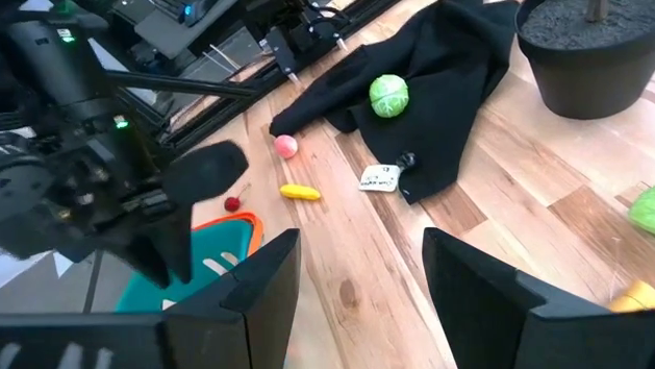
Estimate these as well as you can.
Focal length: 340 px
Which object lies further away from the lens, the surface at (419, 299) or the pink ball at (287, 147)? The pink ball at (287, 147)
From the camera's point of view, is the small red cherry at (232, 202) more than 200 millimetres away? Yes
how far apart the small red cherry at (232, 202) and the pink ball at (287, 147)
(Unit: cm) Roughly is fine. 11 centimetres
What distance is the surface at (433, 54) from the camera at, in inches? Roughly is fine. 17 inches
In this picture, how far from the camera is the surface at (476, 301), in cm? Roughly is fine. 7 centimetres
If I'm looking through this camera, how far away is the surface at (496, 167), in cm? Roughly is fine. 34 centimetres
